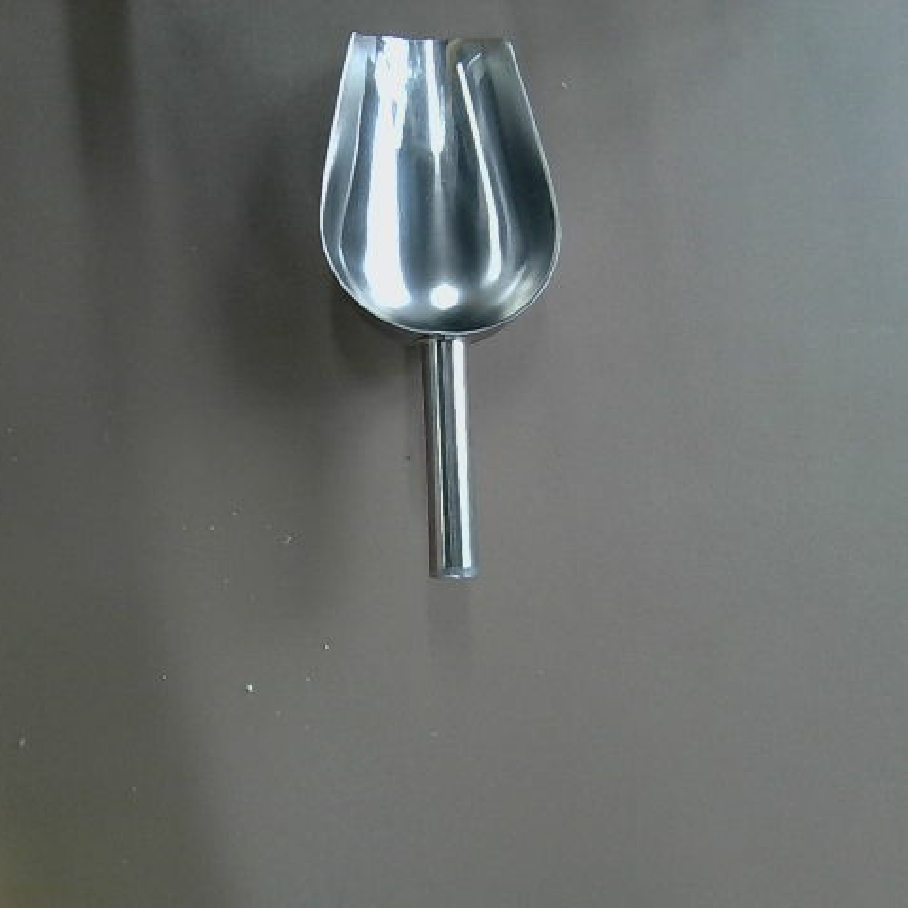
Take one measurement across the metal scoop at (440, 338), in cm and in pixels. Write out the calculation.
Actual size ≈ 23.0 cm
Opposite edges: (440, 40), (440, 576)
Apparent size = 576 − 40 = 536 px
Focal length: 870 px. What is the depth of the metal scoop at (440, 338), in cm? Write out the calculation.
Distance = focal length × actual size ÷ apparent size = 870 × 23.0 ÷ 536 = 37.3 cm
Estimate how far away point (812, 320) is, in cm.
40.2
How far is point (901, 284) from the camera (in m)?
0.407
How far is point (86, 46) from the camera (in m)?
0.378
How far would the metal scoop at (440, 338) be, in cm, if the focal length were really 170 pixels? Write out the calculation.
Distance = focal length × actual size ÷ apparent size = 170 × 23.0 ÷ 536 = 7.3 cm
